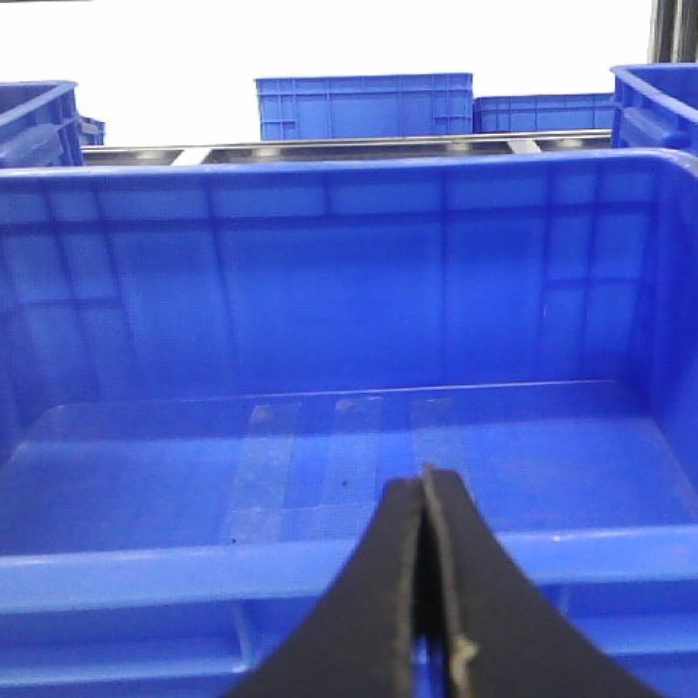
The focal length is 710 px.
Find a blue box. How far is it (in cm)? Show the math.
Position in the image: (367, 105)
Edge pixels: (260, 110), (472, 103)
Span in the image = √((472 − 260)² + (110 − 103)²) = 212 px
Real span ≈ 35.1 cm
Depth = focal length × real span ÷ span in the image = 710 × 35.1 ÷ 212 = 117.6 cm
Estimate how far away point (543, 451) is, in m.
0.41
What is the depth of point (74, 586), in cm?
13.9
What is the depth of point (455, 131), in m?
1.21
